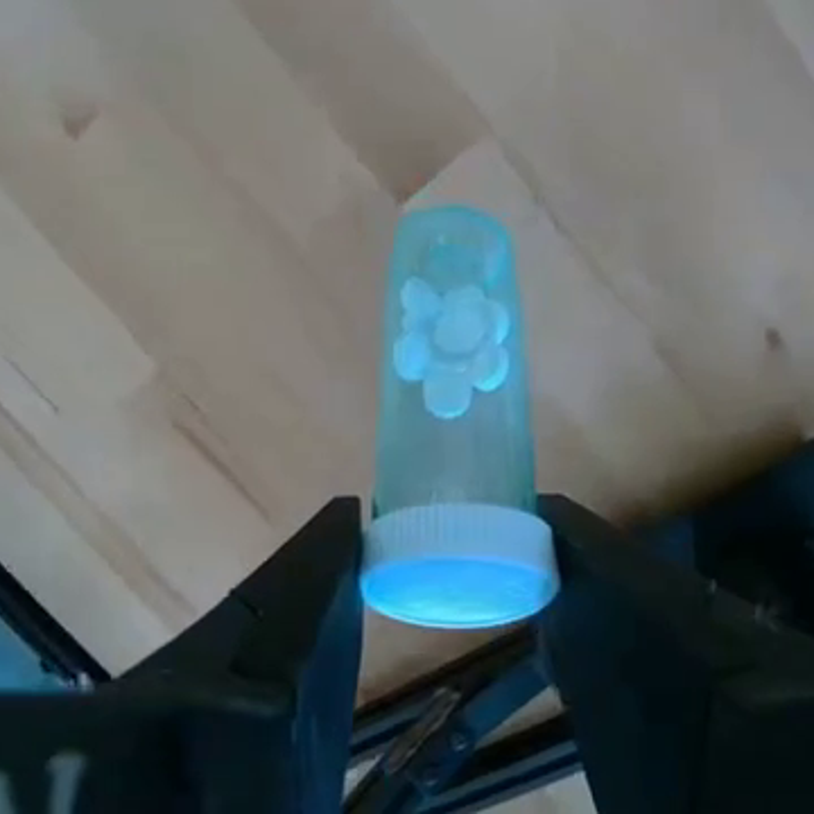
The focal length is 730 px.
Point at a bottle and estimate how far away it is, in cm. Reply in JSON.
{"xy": [462, 573], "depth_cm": 8.7}
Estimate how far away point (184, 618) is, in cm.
41.1
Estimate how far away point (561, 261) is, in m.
0.28
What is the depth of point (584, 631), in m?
0.09
